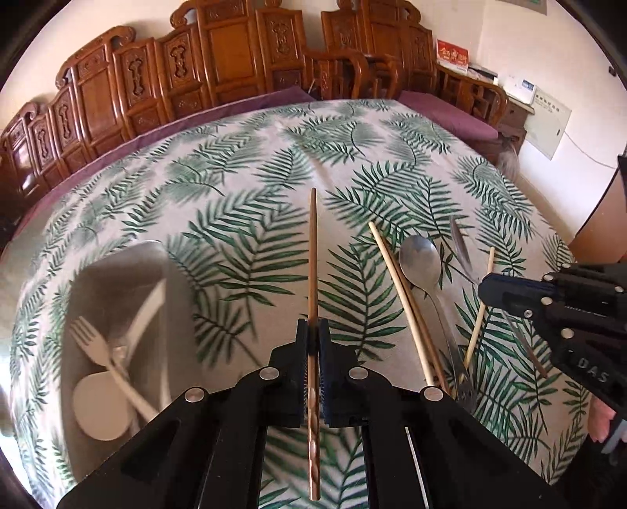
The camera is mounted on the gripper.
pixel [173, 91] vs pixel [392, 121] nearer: pixel [392, 121]
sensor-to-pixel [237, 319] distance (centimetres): 18.4
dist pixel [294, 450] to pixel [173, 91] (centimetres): 127.0
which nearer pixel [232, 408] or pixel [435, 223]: pixel [232, 408]
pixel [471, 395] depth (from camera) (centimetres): 13.9
